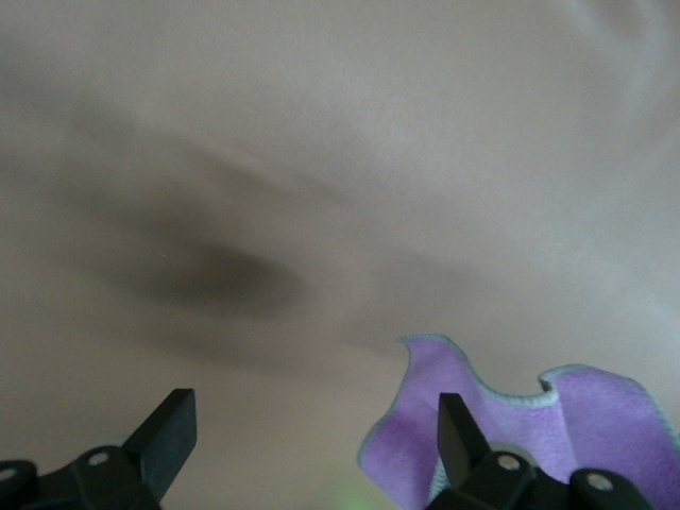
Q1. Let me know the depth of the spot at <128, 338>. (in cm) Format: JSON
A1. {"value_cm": 37.4}

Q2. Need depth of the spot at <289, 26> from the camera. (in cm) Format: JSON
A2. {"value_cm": 29.9}

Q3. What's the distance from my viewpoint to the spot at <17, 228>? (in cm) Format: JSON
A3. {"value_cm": 29.9}

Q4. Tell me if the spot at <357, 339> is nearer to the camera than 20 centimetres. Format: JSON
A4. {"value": false}

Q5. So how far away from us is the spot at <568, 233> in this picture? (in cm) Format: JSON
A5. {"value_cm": 52.1}

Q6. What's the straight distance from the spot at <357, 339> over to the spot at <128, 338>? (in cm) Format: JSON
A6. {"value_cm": 23.9}

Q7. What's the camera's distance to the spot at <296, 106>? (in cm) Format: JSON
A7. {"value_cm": 32.8}

